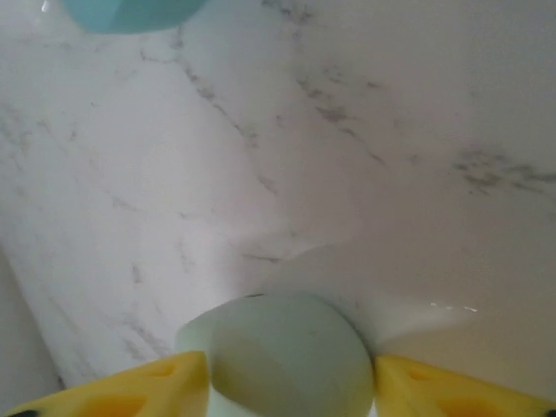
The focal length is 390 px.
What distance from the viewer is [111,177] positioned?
0.170 m

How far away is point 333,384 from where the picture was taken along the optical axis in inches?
3.12

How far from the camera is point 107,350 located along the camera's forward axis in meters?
0.297

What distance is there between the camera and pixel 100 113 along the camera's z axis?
15.6 cm

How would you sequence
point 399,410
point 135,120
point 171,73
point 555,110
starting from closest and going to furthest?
1. point 555,110
2. point 399,410
3. point 171,73
4. point 135,120

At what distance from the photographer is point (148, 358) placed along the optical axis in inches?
8.94

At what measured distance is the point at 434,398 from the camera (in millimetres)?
67

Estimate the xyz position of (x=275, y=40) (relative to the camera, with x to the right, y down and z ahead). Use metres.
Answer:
(0.000, -0.034, 0.081)

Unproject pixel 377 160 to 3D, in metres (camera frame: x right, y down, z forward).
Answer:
(0.019, -0.009, 0.073)

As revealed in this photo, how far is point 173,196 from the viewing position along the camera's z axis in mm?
135

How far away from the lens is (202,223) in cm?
12.8

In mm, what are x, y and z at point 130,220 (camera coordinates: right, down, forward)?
(-64, 5, 172)

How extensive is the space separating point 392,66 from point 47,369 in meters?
0.744

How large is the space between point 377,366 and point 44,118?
0.676ft

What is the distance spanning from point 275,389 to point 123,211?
0.395ft

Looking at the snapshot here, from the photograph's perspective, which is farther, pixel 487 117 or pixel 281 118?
pixel 281 118

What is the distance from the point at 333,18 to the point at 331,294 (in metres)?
0.060

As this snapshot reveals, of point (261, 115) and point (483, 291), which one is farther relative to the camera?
point (261, 115)

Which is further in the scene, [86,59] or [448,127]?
[86,59]

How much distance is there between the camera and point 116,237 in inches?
7.55

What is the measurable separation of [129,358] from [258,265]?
0.189m

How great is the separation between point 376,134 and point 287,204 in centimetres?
3.1

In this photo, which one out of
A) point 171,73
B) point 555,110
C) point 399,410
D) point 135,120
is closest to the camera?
point 555,110
